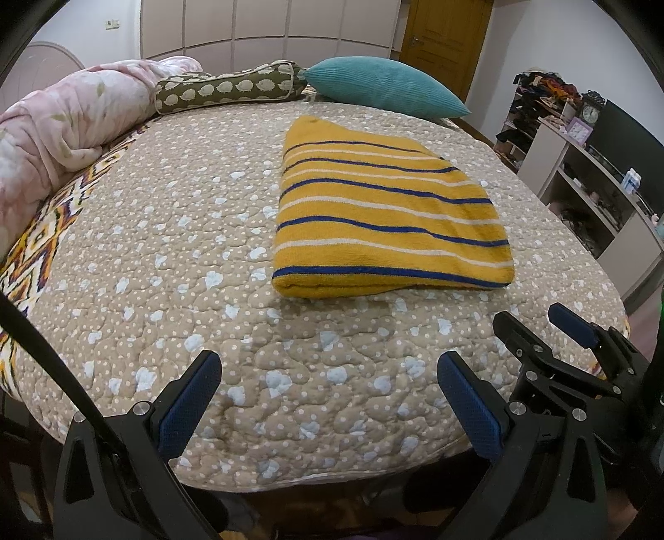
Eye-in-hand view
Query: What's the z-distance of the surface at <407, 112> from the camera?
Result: 0.506 m
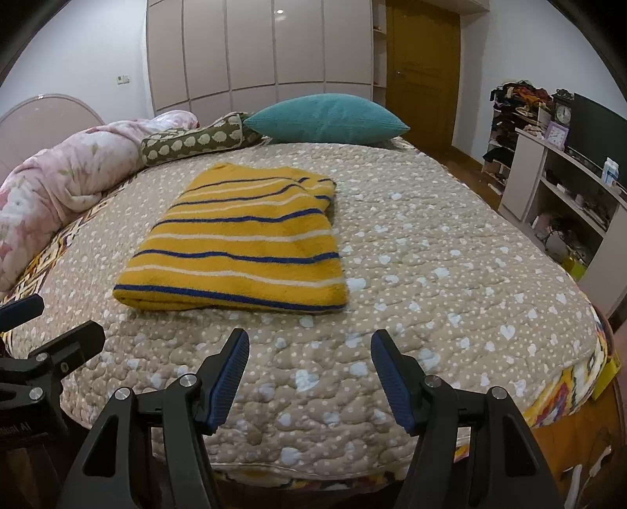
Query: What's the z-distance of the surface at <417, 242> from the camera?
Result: 0.258 m
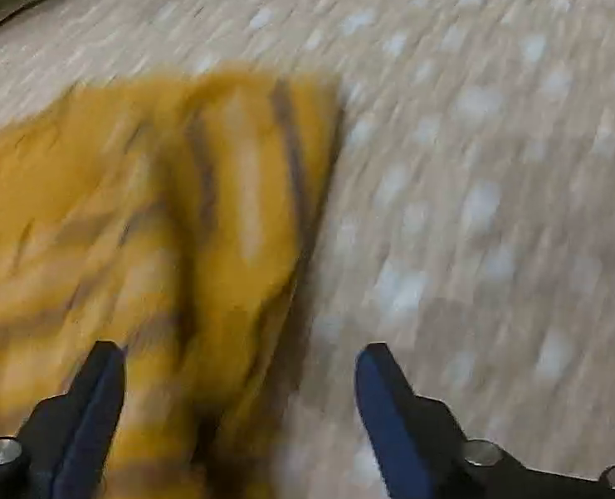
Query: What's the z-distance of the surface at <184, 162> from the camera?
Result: 0.213 m
